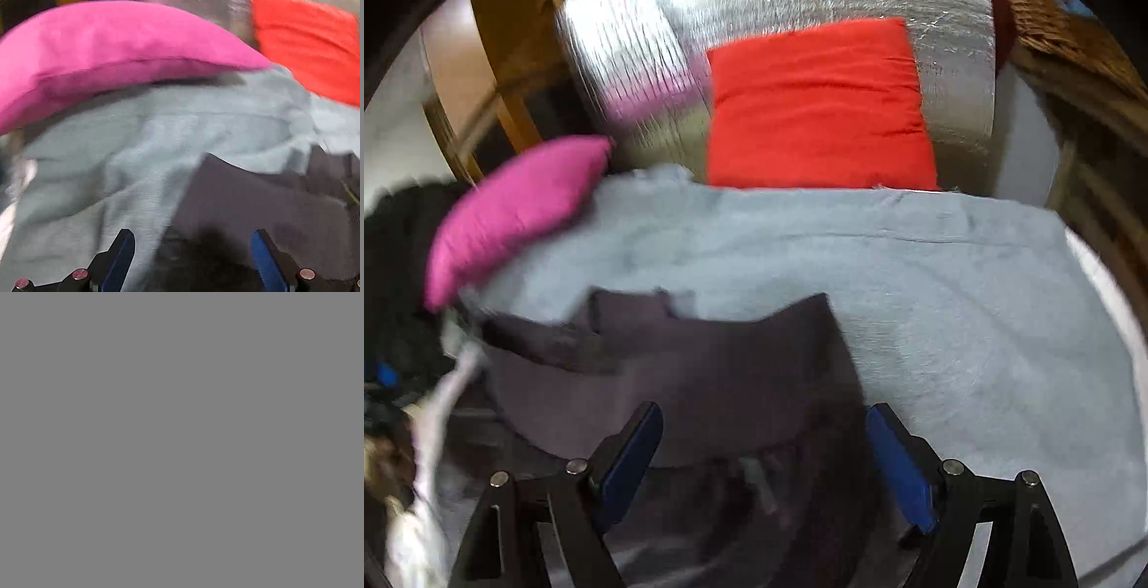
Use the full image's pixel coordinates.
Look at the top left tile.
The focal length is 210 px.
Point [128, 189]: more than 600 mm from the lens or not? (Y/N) N.
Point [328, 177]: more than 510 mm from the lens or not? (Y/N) N.
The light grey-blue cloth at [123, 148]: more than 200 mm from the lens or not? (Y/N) Y.
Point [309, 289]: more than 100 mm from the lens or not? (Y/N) N.
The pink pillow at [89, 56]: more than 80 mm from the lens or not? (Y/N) Y.
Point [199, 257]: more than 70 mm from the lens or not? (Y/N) Y.
